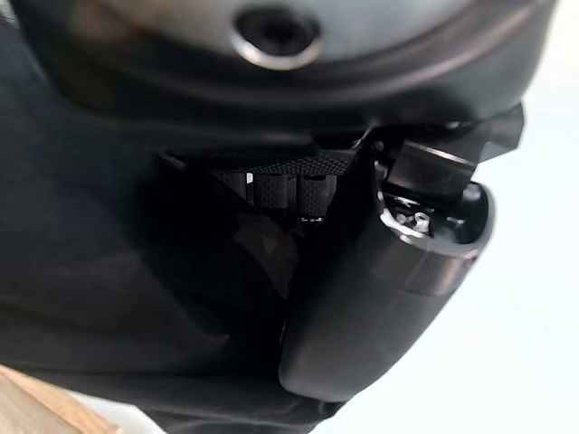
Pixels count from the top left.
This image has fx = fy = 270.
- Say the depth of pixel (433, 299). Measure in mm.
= 68
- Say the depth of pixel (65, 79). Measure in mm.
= 61
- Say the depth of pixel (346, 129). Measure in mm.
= 65
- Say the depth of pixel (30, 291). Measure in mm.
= 94
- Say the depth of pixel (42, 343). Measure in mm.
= 105
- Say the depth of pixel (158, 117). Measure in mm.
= 63
